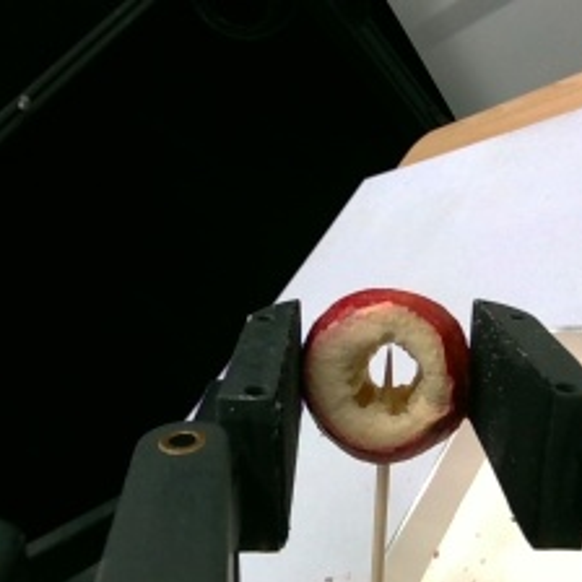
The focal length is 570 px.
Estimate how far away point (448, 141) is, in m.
0.57
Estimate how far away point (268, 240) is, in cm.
130.7
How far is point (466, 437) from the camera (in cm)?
24.9
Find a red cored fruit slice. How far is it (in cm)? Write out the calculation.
Location: (383, 422)
Opposite edges: (305, 376), (466, 376)
Apparent span = 466 - 305 = 161 px
True span: about 2.5 cm
Distance = focal length * true span / apparent span = 570 * 2.5 / 161 = 8.9 cm
